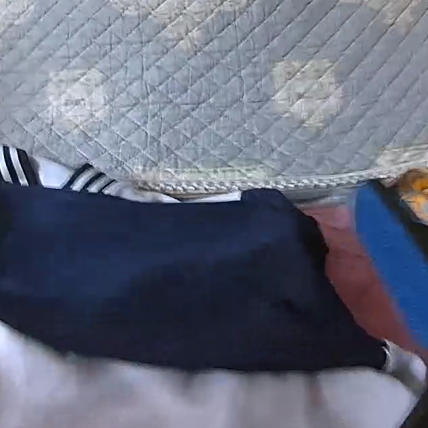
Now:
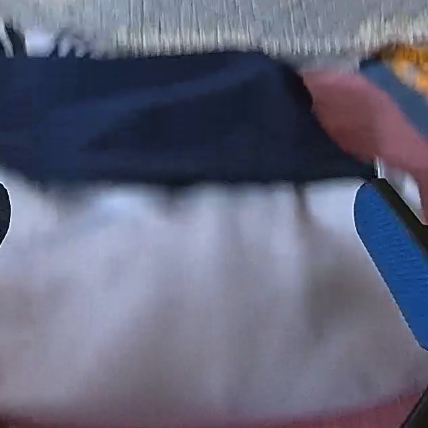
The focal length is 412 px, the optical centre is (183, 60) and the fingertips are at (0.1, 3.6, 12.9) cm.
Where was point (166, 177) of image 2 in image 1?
[181, 363]
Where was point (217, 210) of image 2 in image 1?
[231, 395]
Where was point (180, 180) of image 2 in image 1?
[194, 367]
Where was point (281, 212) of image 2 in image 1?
[293, 400]
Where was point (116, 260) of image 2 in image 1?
out of view
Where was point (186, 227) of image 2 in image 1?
[200, 411]
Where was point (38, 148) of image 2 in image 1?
[55, 310]
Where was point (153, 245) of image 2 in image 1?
out of view
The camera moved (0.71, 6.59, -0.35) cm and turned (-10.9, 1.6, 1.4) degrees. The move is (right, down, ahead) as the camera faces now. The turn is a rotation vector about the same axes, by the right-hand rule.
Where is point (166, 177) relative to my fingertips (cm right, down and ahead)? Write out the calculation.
In image 1: (181, 363)
Lens distortion: too large to triangulate
Depth ≈ 22.4 cm
Right of the camera ≈ -1.0 cm
Down from the camera ≈ 6.6 cm
Offset = (right, down, depth) - fingertips = (-1.0, 6.6, 22.4) - (0.1, 3.6, 12.9) = (-1.1, 3.0, 9.5) cm
Between the fingers? no
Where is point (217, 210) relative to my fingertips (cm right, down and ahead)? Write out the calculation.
In image 1: (231, 395)
Lens distortion: too large to triangulate
Depth ≈ 19.4 cm
Right of the camera ≈ 1.7 cm
Down from the camera ≈ 7.4 cm
Offset = (right, down, depth) - fingertips = (1.7, 7.4, 19.4) - (0.1, 3.6, 12.9) = (1.6, 3.8, 6.5) cm
Between the fingers? no
